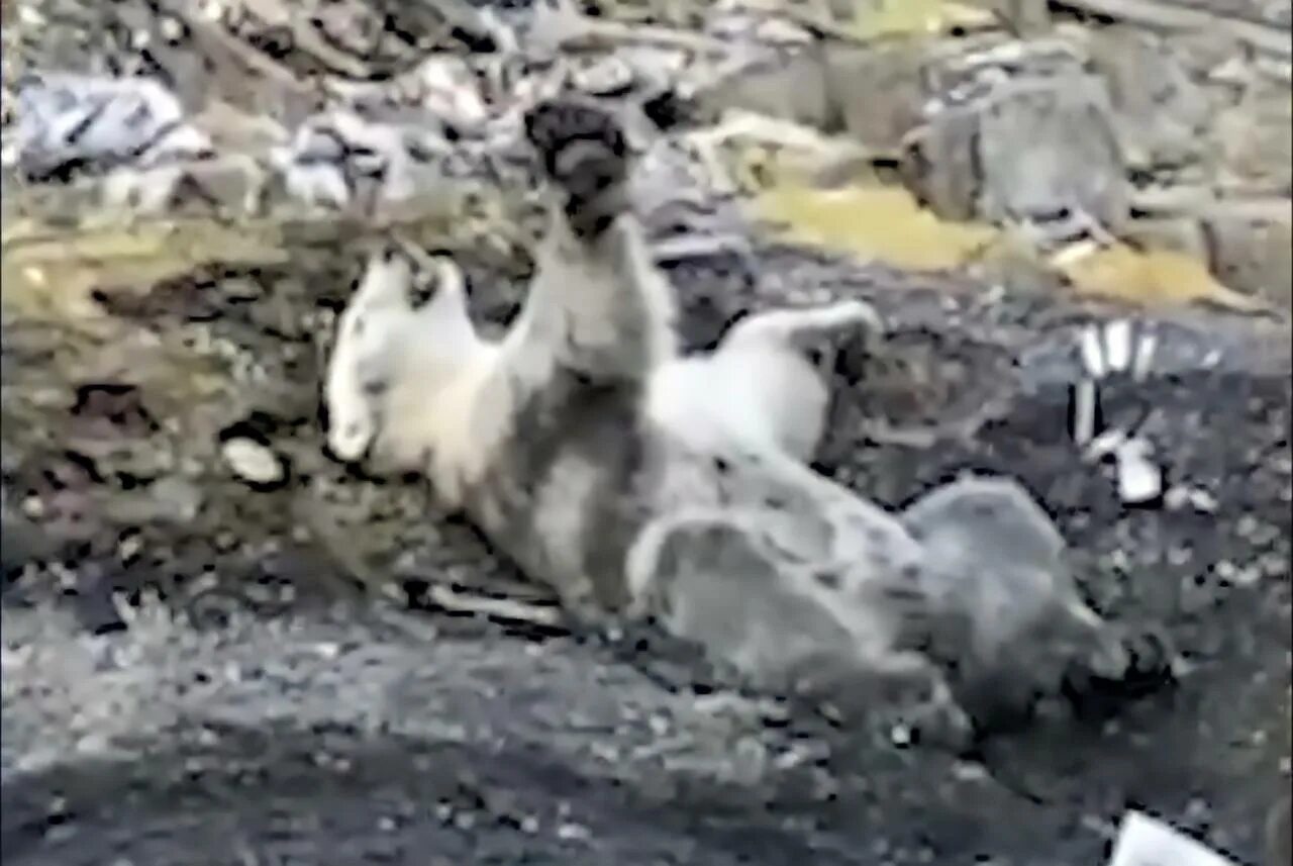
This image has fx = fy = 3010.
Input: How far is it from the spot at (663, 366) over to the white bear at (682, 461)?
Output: Roughly 14.9 centimeters
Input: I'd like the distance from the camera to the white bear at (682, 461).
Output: Roughly 466.3 centimeters
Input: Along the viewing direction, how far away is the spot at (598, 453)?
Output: Roughly 468.1 centimeters
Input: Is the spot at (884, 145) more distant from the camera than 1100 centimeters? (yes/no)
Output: No
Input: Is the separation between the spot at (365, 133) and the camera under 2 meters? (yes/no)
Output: No
